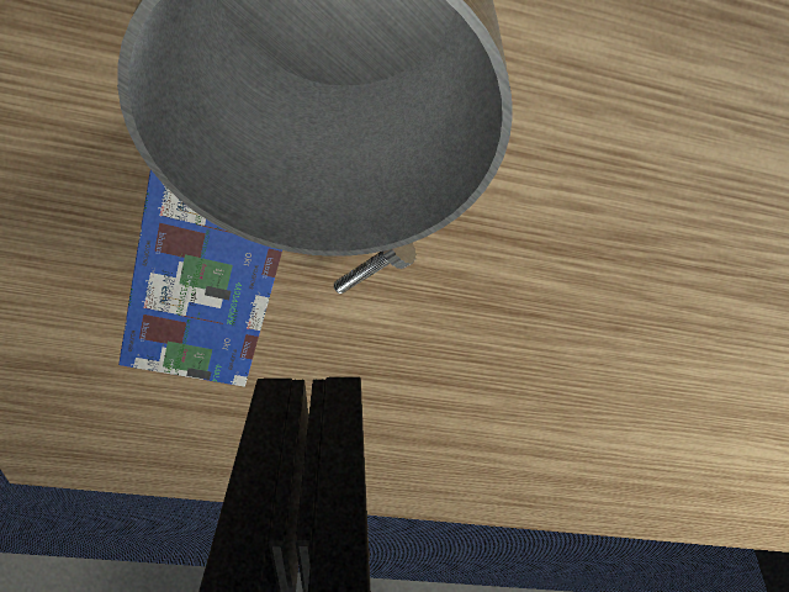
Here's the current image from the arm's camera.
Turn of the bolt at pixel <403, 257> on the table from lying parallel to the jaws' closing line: 46°
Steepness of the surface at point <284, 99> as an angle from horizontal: 83°
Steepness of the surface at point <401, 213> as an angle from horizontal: 89°
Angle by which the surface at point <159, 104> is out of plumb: 1°
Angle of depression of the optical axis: 36°
